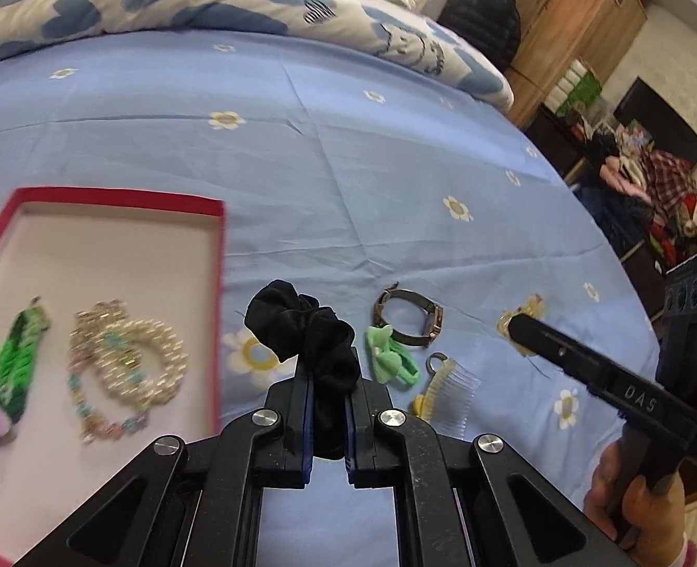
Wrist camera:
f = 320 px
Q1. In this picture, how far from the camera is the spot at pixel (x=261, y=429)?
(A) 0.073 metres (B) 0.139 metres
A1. (A)

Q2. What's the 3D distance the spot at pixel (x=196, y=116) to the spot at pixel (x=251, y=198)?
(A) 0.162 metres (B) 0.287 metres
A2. (A)

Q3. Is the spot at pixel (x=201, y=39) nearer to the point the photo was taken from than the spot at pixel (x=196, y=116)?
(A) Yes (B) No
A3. (B)

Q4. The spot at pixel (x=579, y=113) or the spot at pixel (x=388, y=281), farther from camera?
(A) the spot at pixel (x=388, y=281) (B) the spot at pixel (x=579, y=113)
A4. (B)

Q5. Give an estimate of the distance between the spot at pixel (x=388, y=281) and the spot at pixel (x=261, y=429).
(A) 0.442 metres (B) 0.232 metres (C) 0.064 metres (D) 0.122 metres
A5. (B)

